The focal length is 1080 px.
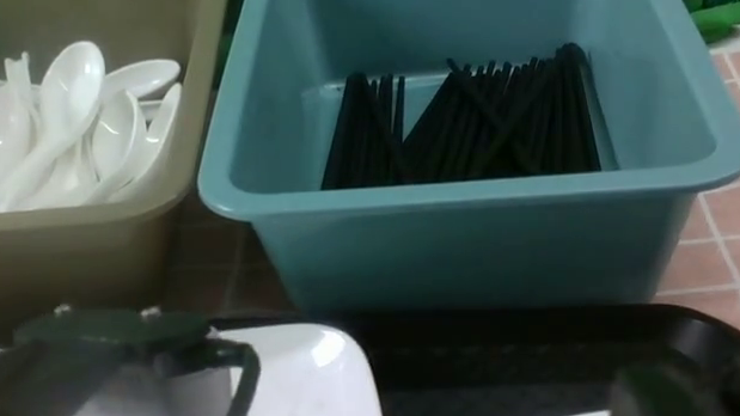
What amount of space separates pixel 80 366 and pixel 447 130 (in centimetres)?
35.5

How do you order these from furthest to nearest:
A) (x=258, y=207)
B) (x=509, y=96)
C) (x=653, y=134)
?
(x=509, y=96) → (x=653, y=134) → (x=258, y=207)

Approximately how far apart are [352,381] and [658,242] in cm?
14.2

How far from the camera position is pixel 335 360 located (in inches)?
18.58

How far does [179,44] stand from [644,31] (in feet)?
1.024

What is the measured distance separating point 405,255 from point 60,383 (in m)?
0.195

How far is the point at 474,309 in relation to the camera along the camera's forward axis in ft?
1.679

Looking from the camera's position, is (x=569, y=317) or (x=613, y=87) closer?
(x=569, y=317)

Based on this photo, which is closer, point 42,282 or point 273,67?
point 42,282

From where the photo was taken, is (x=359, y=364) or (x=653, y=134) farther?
(x=653, y=134)

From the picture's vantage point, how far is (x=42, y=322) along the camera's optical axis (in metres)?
0.351

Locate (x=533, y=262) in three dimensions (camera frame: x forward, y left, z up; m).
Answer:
(0.482, -0.071, -0.024)

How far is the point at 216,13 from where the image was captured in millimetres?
612

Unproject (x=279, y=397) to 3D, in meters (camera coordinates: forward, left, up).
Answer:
(0.474, 0.040, -0.082)

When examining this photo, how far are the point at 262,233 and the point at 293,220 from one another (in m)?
0.020

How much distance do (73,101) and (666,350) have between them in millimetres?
342

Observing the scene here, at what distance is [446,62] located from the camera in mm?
717

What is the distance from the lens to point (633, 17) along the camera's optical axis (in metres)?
0.601

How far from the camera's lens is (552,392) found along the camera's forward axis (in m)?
0.474

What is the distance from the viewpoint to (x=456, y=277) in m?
0.492

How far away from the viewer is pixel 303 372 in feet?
1.563

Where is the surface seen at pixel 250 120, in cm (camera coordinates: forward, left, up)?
(53.6, 6.0, 4.4)

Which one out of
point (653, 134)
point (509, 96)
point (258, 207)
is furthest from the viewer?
point (509, 96)
